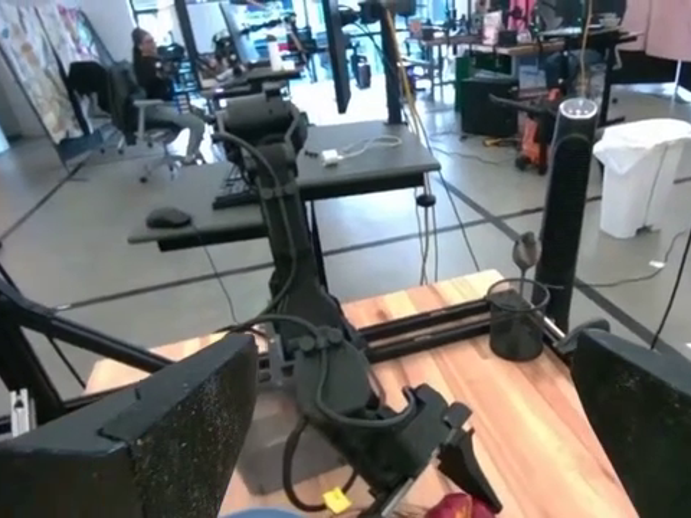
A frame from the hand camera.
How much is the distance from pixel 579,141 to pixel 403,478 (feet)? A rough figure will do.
5 ft
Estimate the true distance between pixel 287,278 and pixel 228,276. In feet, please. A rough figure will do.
8 ft
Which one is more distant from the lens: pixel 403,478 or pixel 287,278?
pixel 287,278
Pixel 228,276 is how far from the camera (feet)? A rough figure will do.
10 ft
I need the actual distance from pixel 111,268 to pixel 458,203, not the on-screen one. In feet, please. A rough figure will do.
8 ft
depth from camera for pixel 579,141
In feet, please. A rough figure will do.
5 ft
